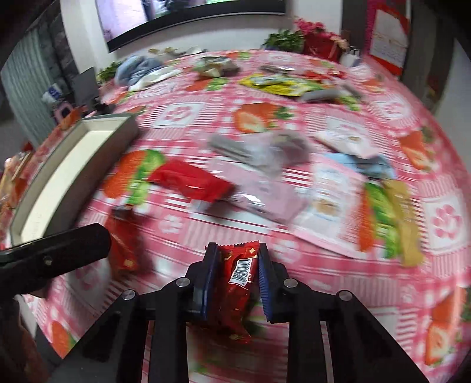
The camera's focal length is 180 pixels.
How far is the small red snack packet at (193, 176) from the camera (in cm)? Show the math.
Physical size ≈ 2.6 cm
Opposite edges: (184, 195), (198, 167)
Size in the image = √((198 - 184)² + (195 - 167)²) = 31 px
Distance from the camera = focal length × physical size / size in the image = 180 × 2.6 / 31 = 15.1 cm
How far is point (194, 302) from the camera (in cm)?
7.0
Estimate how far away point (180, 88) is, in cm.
30.8
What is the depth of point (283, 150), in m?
0.155
